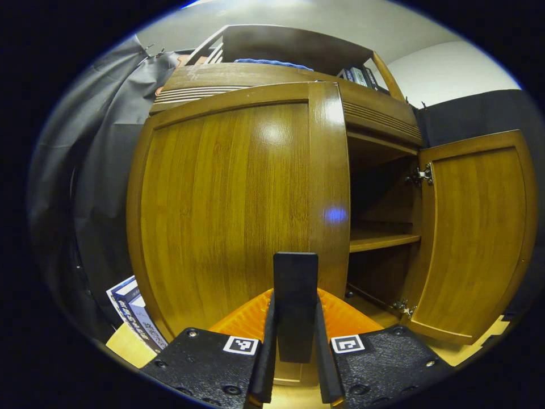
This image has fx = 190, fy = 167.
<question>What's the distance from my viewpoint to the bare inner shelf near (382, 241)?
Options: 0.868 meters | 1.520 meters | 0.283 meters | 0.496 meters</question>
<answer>0.283 meters</answer>
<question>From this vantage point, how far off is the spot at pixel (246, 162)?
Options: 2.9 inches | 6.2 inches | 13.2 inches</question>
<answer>6.2 inches</answer>
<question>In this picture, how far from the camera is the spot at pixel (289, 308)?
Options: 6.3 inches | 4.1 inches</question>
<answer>4.1 inches</answer>
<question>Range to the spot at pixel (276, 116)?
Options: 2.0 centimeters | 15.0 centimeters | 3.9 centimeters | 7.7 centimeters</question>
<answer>15.0 centimeters</answer>
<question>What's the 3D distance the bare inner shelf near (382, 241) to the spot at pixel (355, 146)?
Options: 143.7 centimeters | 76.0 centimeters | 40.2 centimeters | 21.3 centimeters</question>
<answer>21.3 centimeters</answer>
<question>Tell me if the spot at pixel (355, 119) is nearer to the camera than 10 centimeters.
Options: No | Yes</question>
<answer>No</answer>
